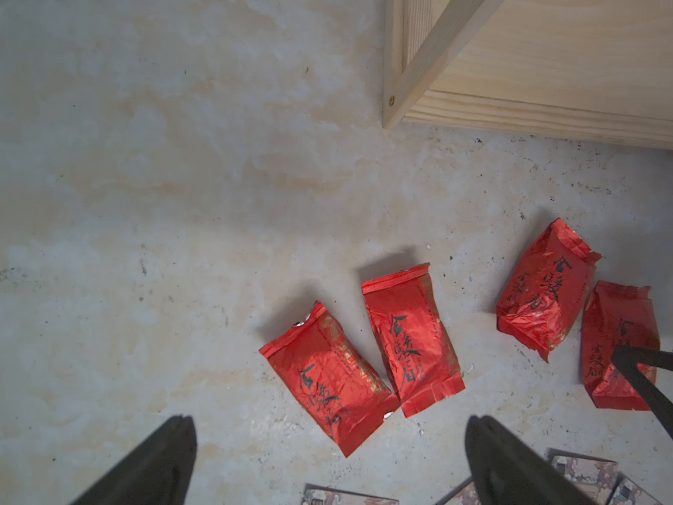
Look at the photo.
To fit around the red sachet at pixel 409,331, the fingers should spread 5.0 cm.
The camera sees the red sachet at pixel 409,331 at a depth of 21.6 cm.
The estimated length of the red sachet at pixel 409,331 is 9.8 cm.
